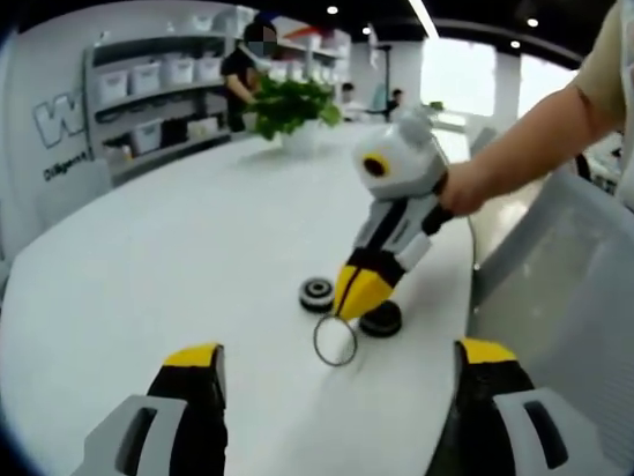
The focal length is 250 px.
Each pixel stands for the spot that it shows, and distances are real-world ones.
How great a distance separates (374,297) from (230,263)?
0.226 metres

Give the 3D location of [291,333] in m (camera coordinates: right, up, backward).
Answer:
(-0.027, -0.097, -0.237)

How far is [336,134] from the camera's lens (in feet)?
4.026

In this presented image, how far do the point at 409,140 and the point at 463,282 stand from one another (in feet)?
0.663

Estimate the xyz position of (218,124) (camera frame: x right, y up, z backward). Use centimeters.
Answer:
(-110.6, 124.4, -235.9)

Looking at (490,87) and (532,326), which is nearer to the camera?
(532,326)

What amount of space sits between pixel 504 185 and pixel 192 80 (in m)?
2.490

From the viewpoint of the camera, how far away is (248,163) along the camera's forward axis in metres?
0.808

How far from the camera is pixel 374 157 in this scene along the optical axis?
0.201 meters

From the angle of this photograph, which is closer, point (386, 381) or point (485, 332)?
point (386, 381)

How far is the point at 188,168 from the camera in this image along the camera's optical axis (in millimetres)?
852

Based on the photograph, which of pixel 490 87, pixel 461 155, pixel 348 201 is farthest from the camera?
pixel 490 87

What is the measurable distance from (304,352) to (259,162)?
717 mm

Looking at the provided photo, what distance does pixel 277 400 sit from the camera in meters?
0.175

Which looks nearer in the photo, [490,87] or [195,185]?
[195,185]

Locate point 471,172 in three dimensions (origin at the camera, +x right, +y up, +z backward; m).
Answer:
(0.162, 0.068, -0.214)

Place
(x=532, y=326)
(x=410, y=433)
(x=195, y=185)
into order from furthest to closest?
(x=195, y=185), (x=532, y=326), (x=410, y=433)

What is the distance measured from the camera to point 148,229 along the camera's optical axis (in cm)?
44.1

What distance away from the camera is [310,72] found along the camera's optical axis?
2.900 metres

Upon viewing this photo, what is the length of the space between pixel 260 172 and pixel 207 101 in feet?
7.852

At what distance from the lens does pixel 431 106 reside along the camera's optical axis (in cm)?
327.9

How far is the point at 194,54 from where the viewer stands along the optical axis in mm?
1872

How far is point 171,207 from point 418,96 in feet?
16.663
